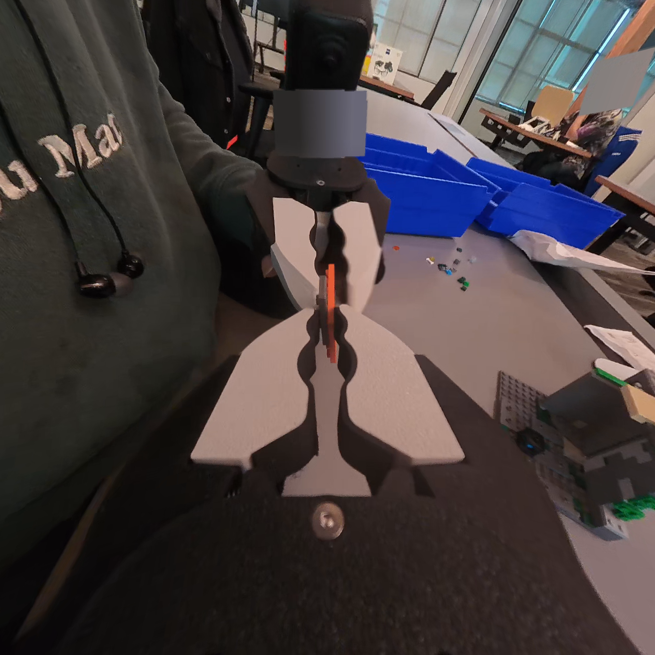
If I'm looking through this camera, how far away is the point at <150, 43>? 87.4 centimeters
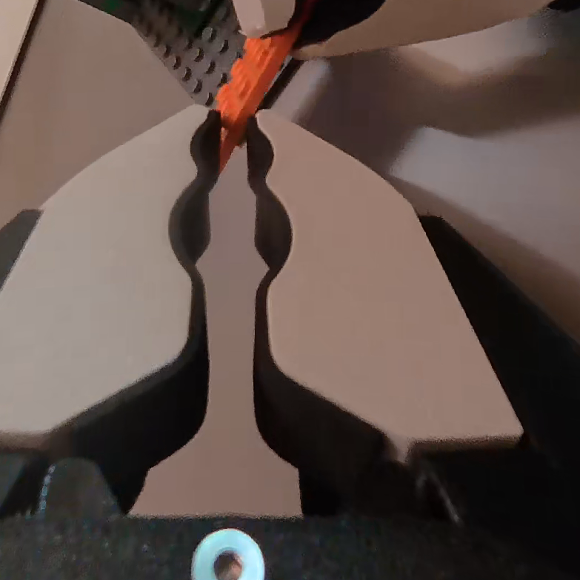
If I'm looking through this camera, how far away is the point at <246, 406>? 17.5 centimeters
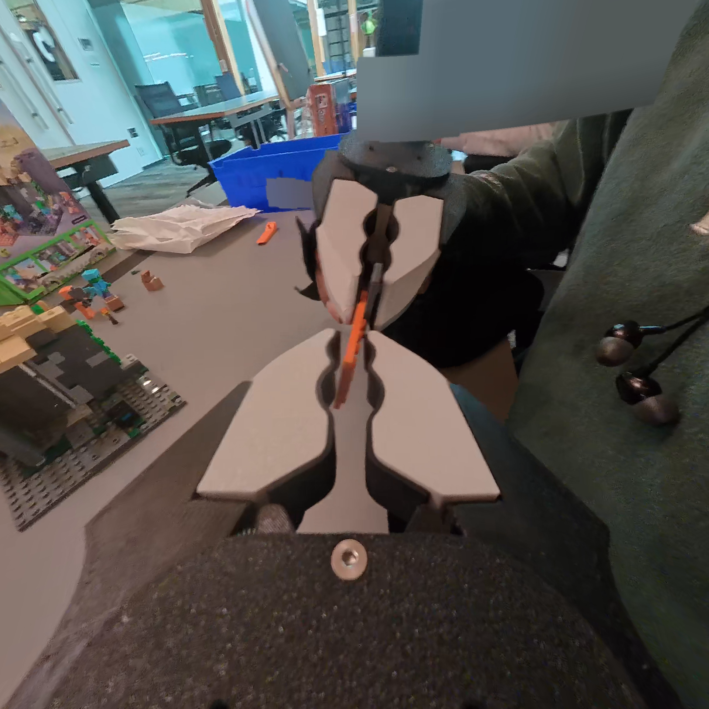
If I'm looking through this camera, how far away is the point at <140, 656>? 3.9 centimeters
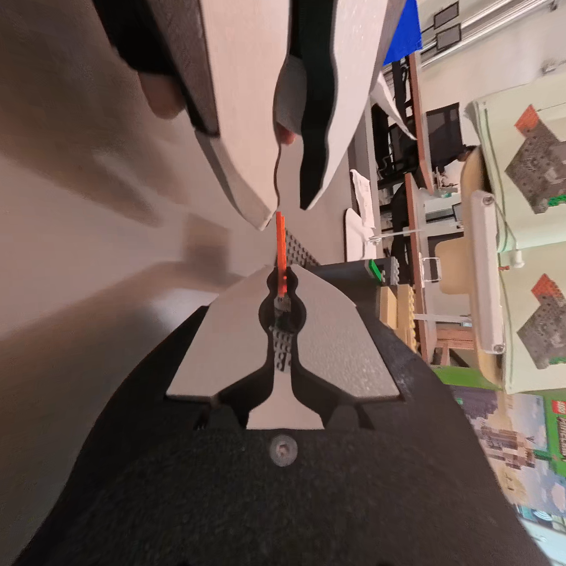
If I'm looking through this camera, how far away is the point at <365, 200>? 45.1 centimeters
